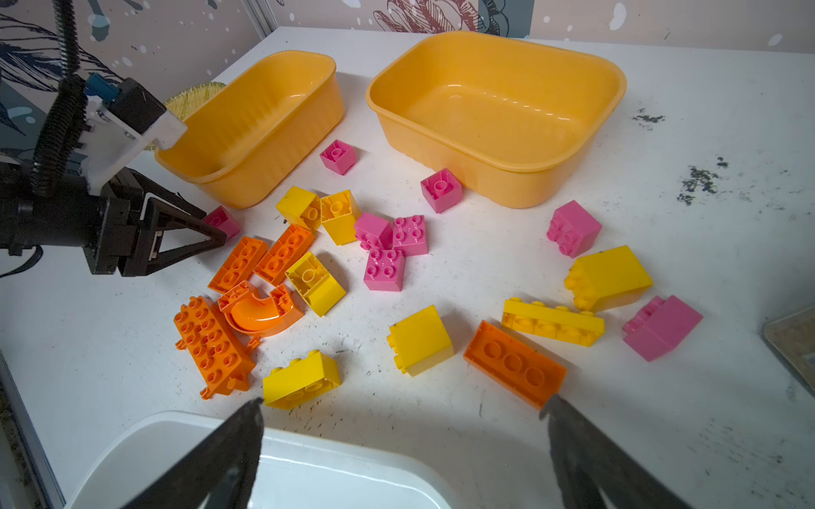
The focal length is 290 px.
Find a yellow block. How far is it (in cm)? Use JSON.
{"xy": [301, 379], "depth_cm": 21.2}
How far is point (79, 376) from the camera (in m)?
0.29
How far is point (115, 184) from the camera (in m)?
0.25
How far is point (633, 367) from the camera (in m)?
0.20
